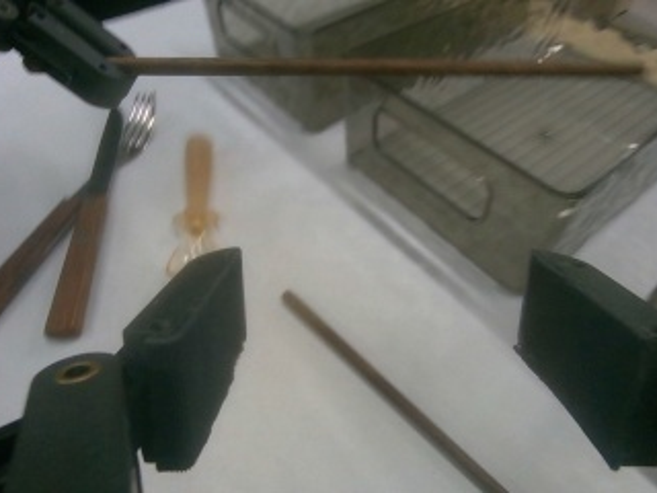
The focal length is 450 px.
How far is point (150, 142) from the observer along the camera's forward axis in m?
0.331

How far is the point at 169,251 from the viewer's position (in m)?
0.265

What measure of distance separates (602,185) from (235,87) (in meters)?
0.289

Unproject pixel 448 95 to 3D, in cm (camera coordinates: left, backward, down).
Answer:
(-9.3, -34.0, -11.6)

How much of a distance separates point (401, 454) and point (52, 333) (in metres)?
0.180

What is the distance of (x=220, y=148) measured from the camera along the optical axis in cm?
32.3

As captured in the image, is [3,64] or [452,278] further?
[3,64]

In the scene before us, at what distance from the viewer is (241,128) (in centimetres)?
33.7

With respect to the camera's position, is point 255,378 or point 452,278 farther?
point 452,278

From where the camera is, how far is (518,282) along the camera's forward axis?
22.7 cm

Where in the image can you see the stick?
(370,66)

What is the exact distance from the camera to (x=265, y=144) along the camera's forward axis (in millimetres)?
325

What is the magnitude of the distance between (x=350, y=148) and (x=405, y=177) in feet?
0.173

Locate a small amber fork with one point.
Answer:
[196,194]

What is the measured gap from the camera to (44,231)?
0.270 meters

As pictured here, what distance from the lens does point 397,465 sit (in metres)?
0.186

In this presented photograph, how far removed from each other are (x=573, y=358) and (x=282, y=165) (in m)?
0.255

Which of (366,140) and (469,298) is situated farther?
(366,140)

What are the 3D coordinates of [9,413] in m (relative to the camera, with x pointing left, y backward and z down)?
(0.147, -0.209, 0.077)
